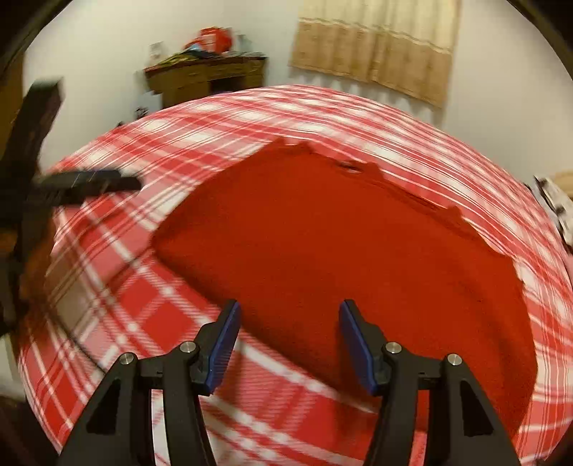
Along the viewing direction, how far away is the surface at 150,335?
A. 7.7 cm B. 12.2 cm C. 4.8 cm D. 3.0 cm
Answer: B
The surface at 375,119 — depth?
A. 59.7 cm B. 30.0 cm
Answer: A
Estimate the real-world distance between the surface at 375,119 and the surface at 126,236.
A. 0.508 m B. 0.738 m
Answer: B
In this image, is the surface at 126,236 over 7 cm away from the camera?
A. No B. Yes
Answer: B
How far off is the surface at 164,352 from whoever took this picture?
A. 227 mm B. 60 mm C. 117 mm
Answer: C
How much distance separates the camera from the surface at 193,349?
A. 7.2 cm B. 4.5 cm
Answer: A
